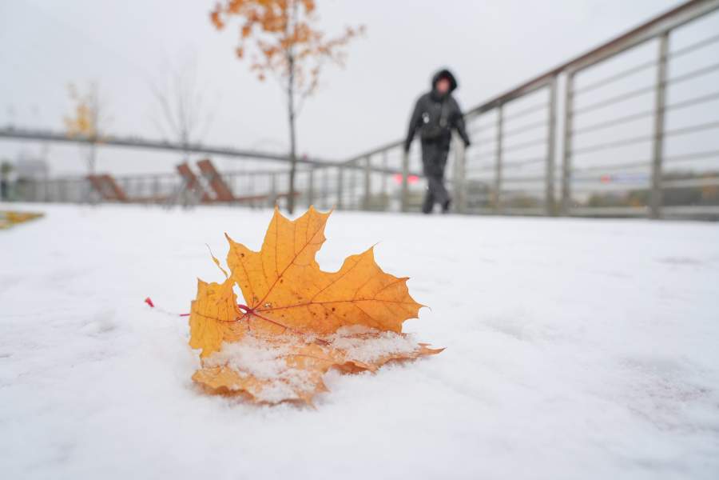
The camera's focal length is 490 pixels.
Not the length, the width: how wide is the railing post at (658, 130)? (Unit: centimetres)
5.7 cm
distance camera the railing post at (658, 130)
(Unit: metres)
3.503 m
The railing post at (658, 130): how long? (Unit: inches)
52.1 in
